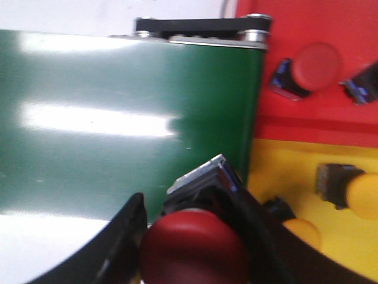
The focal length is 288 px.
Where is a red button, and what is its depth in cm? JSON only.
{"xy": [192, 248], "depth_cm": 8.4}
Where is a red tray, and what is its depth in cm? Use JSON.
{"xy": [306, 117], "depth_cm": 30.1}
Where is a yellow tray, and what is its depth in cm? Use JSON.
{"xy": [296, 177], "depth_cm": 30.4}
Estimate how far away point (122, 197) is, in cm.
24.0
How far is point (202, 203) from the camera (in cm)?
10.6
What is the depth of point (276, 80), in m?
0.278
